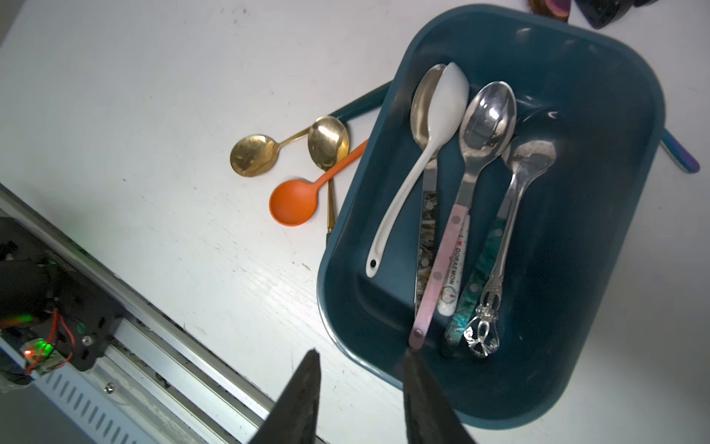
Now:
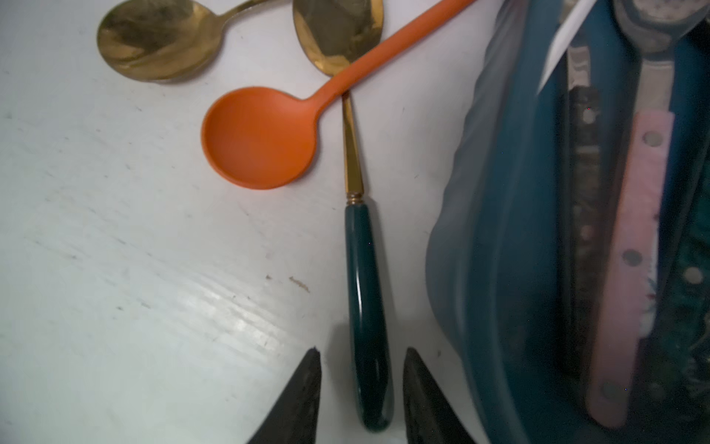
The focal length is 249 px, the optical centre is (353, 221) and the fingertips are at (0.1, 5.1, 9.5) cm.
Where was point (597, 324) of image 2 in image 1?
[420, 305]
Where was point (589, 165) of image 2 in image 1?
[428, 229]
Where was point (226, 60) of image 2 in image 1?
[279, 163]
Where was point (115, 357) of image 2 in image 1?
[231, 291]
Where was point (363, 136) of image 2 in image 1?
[338, 199]
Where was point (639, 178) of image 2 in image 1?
[446, 238]
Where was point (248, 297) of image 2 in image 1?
[284, 270]
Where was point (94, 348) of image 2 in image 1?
[224, 286]
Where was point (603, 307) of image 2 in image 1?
[423, 297]
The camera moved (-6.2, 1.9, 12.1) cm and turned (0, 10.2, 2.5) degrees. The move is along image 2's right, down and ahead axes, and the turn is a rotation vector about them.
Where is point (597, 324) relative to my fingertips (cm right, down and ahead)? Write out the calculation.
Match in image 1: (420, 305)
Lens distortion: small
With the camera's turn undone = (420, 305) rotated by (0, -10.2, -2.5) degrees = (378, 300)
Parallax in x = 378 - 597 = -219 px
Pixels from centre = 378 - 353 = 25 px
Depth = (focal length × move right - pixels from centre × move ahead) / parallax = (249 × (-6.2) - 25 × 12.1) / (-219) = (-1543.8 - 302.5) / (-219) = -1846.3 / (-219) = 8.4 cm
Right of the camera ≈ 8.2 cm
Down from the camera ≈ 3.3 cm
From the fingertips = (right, down, depth) - fingertips = (8.2, 3.3, 8.4) - (0.1, 5.1, 9.5) = (8.1, -1.8, -1.1) cm
Between the fingers? no
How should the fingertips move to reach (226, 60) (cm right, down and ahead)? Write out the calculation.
Match in image 1: (279, 163)
Lens distortion: small
With the camera's turn undone = (279, 163) rotated by (0, -10.2, -2.5) degrees = (225, 163)
Parallax in y = 163 - 60 = 103 px
Pixels from centre = 163 - 221 = -58 px
Depth = (focal length × move down - pixels from centre × move ahead) / parallax = (249 × 1.9 - (-58) × 12.1) / 103 = (473.1 - (-701.8)) / 103 = 1174.9 / 103 = 11.4 cm
Right of the camera ≈ -5.8 cm
Down from the camera ≈ -6.8 cm
From the fingertips = (right, down, depth) - fingertips = (-5.8, -6.8, 11.4) - (0.1, 5.1, 9.5) = (-5.9, -11.9, 1.9) cm
Between the fingers? no
